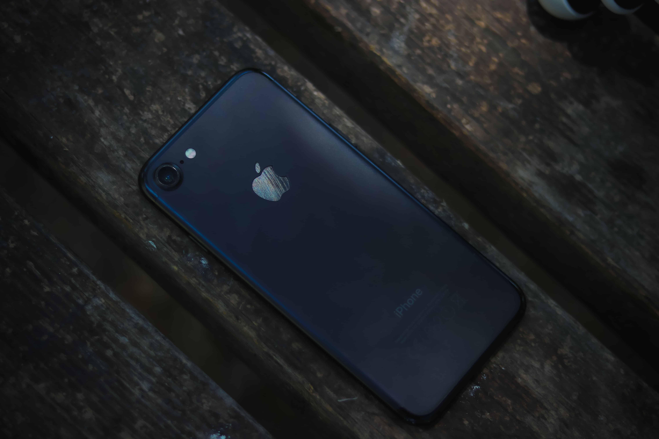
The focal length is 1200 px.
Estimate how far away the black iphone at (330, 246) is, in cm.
44.4
